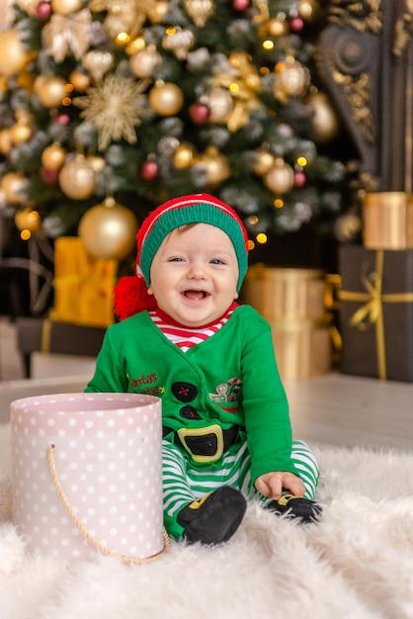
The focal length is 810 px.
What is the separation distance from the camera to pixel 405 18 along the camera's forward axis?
272 centimetres

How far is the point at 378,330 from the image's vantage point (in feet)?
9.04

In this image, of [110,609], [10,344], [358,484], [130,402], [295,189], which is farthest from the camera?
[10,344]

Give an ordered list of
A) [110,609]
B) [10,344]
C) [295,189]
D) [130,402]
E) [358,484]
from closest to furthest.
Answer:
1. [110,609]
2. [130,402]
3. [358,484]
4. [295,189]
5. [10,344]

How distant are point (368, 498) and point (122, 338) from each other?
0.42 m

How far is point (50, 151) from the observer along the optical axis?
2.81m

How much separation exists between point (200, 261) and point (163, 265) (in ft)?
0.17

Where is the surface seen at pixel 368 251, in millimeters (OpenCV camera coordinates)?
(550, -197, 2771)

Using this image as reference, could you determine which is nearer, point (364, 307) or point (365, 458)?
point (365, 458)

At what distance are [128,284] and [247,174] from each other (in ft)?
4.70

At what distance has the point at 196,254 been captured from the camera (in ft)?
3.82

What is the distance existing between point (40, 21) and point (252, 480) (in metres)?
2.35

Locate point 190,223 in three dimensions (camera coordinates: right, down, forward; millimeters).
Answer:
(-24, -123, 1174)

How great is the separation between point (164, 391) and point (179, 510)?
0.68 feet

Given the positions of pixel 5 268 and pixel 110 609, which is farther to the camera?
pixel 5 268

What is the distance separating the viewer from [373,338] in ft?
9.09

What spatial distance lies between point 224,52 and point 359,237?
78cm

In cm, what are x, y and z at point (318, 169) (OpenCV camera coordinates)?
(38, -47, 275)

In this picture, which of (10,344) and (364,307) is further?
(10,344)

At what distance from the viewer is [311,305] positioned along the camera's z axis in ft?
9.43

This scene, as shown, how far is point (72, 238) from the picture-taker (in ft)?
11.0

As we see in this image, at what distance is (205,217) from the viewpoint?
117 centimetres

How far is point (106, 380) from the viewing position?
1.21 m
